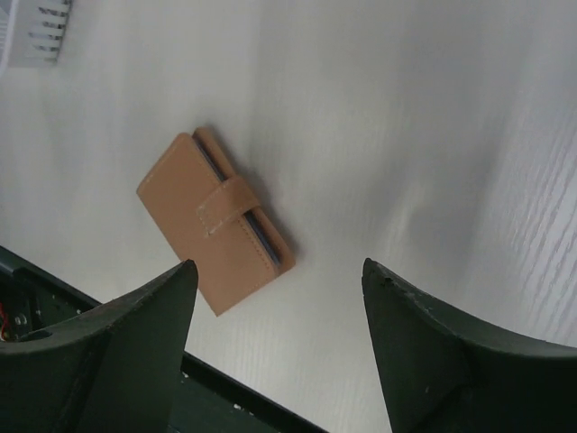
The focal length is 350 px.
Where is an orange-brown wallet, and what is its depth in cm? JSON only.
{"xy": [201, 205], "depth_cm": 21.6}
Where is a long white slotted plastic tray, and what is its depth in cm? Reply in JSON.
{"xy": [32, 24], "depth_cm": 24.7}
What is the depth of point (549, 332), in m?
0.161
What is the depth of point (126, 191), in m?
0.281
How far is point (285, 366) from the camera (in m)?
0.244
